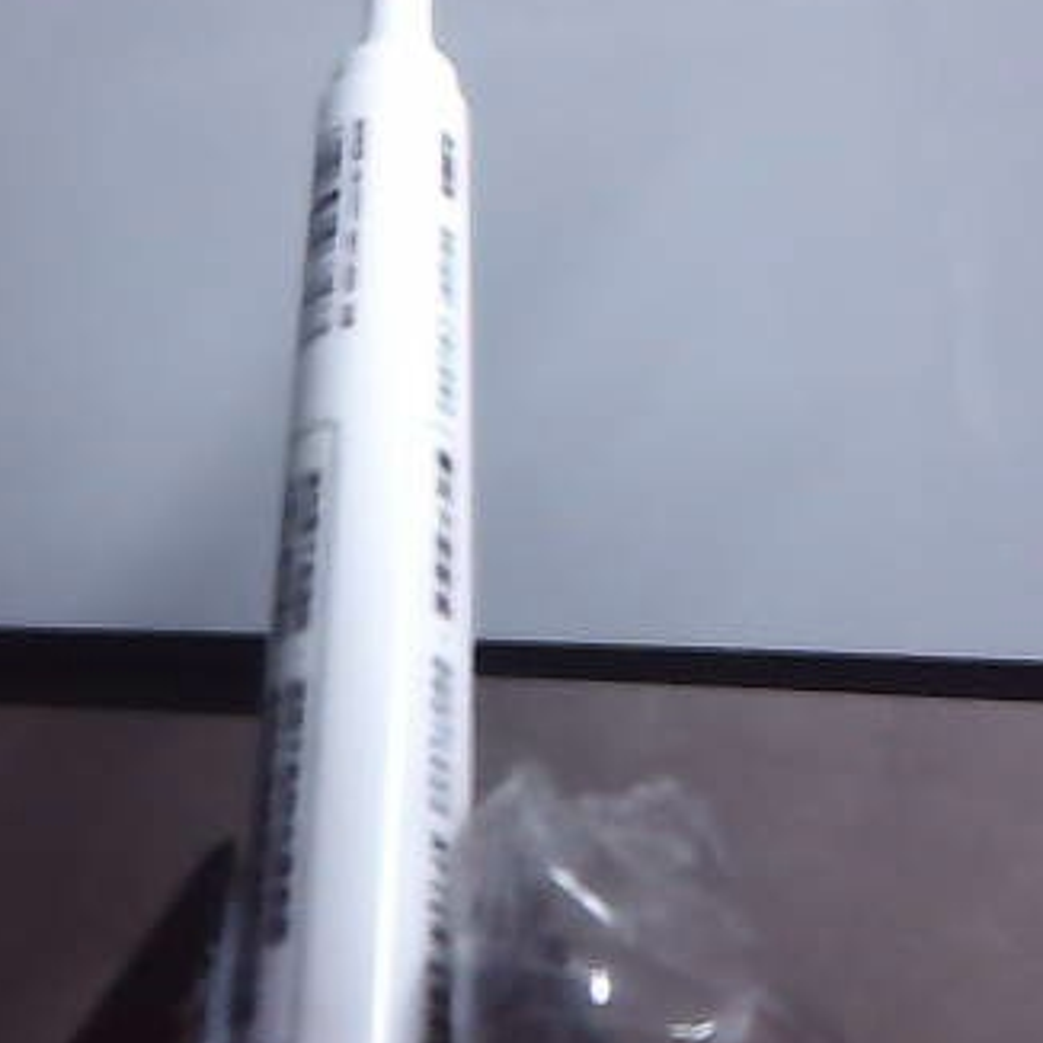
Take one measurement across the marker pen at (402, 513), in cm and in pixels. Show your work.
True size ≈ 1.4 cm
Edges: (285, 504), (467, 519)
Size in pixels = sqrt((467 - 285)^2 + (519 - 504)^2) = 183 px
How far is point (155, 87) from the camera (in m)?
0.44
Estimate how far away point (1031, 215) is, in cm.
38.4
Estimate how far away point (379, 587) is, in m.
0.10
